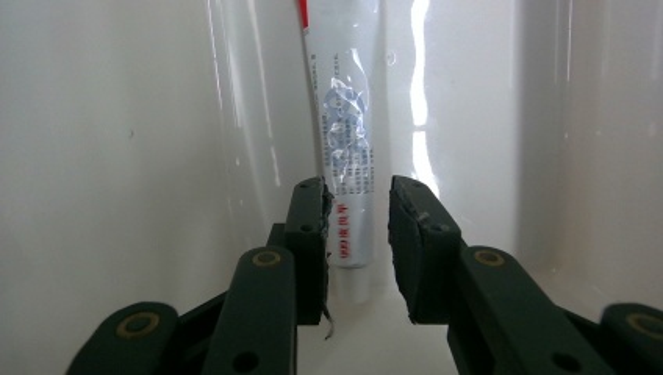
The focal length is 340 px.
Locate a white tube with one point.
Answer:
[349,157]

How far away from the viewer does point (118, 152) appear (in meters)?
0.159

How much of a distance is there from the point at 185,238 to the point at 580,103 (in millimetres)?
193

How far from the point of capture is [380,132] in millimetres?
153

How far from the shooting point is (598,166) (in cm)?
15.3

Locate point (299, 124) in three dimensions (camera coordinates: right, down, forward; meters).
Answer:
(-0.014, -0.029, 0.154)

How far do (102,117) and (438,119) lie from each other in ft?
0.507

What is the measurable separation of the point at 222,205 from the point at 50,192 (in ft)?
0.277

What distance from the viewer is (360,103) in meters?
0.115

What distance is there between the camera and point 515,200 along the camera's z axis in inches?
6.18

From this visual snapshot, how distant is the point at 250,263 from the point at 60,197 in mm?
147

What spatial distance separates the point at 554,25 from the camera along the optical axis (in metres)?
0.143

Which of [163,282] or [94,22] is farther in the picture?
[163,282]

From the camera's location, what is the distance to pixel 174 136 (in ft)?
0.515

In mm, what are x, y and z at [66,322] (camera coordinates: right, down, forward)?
(-139, 71, 177)

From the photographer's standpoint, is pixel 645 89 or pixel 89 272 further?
pixel 89 272

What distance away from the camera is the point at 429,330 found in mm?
169
